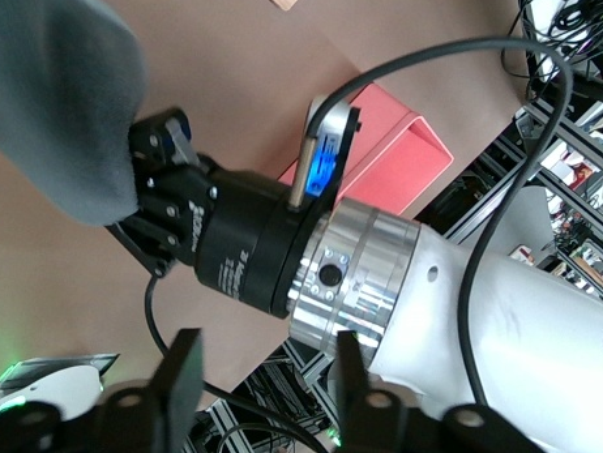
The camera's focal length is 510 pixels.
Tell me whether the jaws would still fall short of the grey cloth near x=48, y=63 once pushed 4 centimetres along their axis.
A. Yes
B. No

A. Yes

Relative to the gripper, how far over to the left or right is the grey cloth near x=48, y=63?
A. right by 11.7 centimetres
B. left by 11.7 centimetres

B. left by 11.7 centimetres

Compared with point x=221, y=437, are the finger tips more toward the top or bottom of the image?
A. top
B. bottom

A. top

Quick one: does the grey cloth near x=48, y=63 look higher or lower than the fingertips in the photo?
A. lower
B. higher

B. higher

